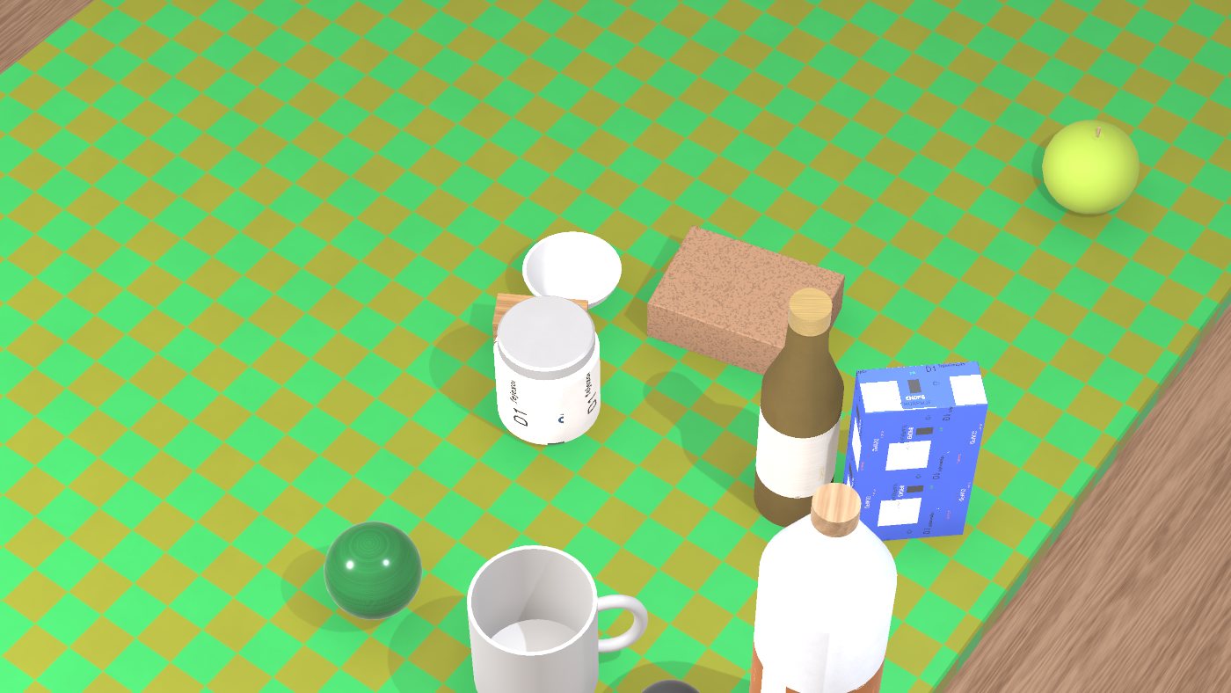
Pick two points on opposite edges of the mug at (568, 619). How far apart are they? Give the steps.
Actual size ≈ 12.8 cm
Edge pixels: (469, 619), (647, 619)
Apparent size = 647 - 469 = 178 px
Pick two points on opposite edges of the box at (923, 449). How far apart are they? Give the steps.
Actual size ≈ 9.5 cm
Edge pixels: (847, 441), (977, 456)
Apparent size = √((977 - 847)² + (456 - 441)²) = 131 px
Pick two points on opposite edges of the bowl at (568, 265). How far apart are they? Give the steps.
Actual size ≈ 7.9 cm
Edge pixels: (526, 256), (619, 278)
Apparent size = √((619 - 526)² + (278 - 256)²) = 96 px
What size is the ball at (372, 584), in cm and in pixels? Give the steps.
Actual size ≈ 7.1 cm
Edge pixels: (372, 521), (372, 619)
Apparent size = 619 - 521 = 98 px
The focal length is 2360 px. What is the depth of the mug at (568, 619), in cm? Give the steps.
Distance = focal length × actual size / apparent size = 2360 × 12.8 / 178 = 169.7 cm
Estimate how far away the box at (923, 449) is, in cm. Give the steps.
Distance = focal length × actual size / apparent size = 2360 × 9.5 / 131 = 171.1 cm
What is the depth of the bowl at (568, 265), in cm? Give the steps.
Distance = focal length × actual size / apparent size = 2360 × 7.9 / 96 = 194.2 cm
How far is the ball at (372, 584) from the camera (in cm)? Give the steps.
Distance = focal length × actual size / apparent size = 2360 × 7.1 / 98 = 171.0 cm
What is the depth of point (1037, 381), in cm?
189.9
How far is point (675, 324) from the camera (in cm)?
190.2
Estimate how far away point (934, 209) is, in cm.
201.6
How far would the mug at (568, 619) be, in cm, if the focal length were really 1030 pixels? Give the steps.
Distance = focal length × actual size / apparent size = 1030 × 12.8 / 178 = 74.1 cm
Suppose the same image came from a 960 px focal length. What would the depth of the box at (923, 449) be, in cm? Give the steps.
Distance = focal length × actual size / apparent size = 960 × 9.5 / 131 = 69.6 cm
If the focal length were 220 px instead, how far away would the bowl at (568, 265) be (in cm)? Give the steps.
Distance = focal length × actual size / apparent size = 220 × 7.9 / 96 = 18.1 cm
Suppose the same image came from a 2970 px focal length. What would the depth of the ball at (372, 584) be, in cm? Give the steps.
Distance = focal length × actual size / apparent size = 2970 × 7.1 / 98 = 215.2 cm
